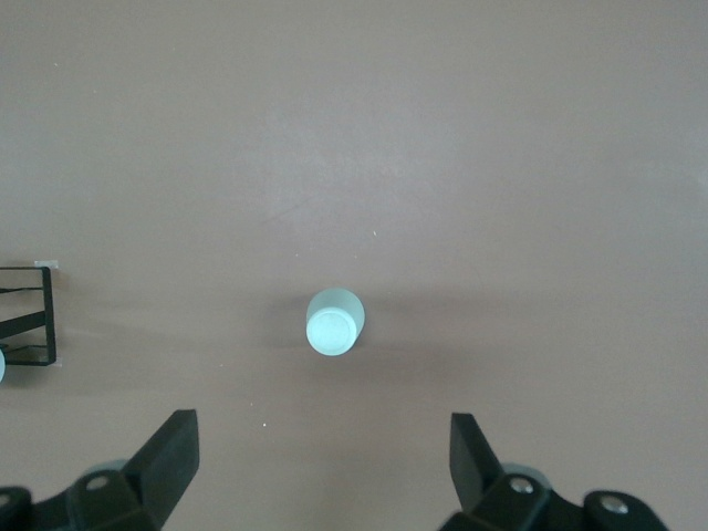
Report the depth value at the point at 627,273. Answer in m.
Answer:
0.554
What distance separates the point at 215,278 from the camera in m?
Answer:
0.560
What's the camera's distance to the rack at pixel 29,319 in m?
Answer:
0.526
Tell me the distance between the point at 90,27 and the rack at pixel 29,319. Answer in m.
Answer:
0.371
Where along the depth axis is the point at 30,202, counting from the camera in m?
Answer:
0.552
